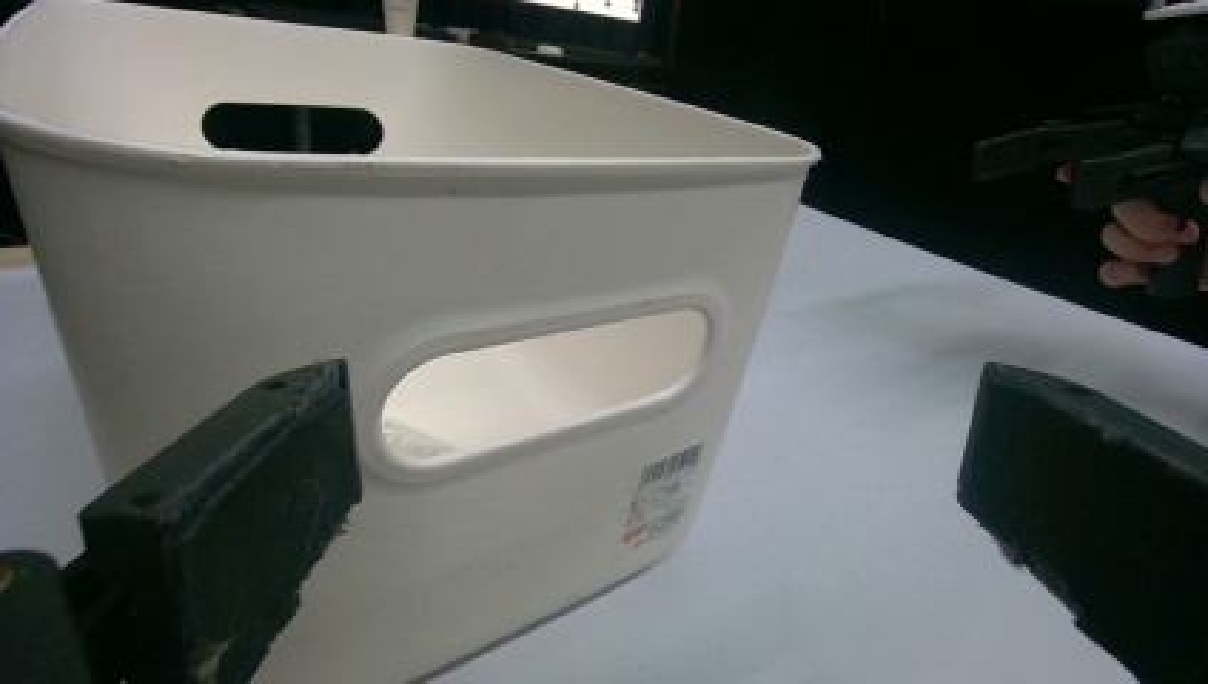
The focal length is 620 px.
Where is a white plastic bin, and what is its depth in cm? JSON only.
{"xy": [522, 252], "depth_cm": 12.1}
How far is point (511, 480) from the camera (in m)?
0.149
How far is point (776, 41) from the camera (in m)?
1.102
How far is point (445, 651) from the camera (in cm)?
16.9
